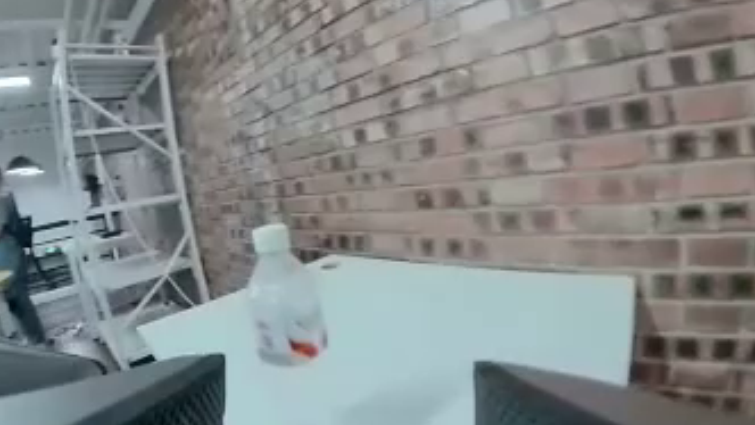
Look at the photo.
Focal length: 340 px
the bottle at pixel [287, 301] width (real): 6.5 cm.
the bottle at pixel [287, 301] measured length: 12.6 cm.
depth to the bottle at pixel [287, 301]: 28.5 cm.
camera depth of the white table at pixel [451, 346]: 45.2 cm.
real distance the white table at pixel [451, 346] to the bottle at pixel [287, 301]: 29.1 cm.
